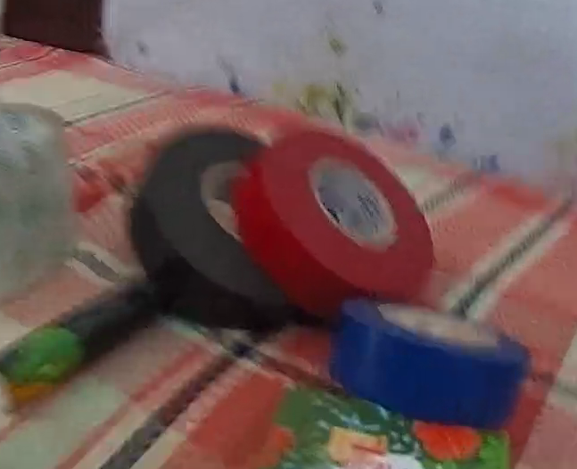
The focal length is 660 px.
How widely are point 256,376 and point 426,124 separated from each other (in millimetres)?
241

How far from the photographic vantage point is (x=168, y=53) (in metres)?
0.476

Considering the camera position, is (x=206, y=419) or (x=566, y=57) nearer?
(x=206, y=419)

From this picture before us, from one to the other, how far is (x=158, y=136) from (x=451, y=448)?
0.770 ft

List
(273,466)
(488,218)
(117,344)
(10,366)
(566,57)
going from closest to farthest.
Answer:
1. (273,466)
2. (10,366)
3. (117,344)
4. (488,218)
5. (566,57)

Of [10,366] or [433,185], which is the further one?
[433,185]

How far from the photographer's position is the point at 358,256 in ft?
0.672

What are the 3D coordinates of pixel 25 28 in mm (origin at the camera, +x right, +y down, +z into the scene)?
(-245, -197, 565)

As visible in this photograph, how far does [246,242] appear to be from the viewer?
0.205m

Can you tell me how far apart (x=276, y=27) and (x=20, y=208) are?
259 millimetres

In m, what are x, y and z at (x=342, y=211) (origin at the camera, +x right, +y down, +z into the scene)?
(0.017, -0.007, 0.213)

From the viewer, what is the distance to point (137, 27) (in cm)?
48.3

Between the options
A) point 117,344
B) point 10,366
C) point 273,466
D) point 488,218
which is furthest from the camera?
point 488,218

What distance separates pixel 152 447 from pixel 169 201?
0.077 metres

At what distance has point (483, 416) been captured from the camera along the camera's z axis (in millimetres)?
158

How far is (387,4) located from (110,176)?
7.51 inches

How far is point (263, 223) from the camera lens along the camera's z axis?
0.655 ft

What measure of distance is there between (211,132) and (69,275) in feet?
0.230

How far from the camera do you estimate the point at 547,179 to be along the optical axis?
13.91 inches

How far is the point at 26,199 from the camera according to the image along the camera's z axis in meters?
0.207

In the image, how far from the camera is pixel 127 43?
1.625 ft

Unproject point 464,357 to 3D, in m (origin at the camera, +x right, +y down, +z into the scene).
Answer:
(0.043, 0.030, 0.157)

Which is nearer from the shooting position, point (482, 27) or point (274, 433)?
point (274, 433)
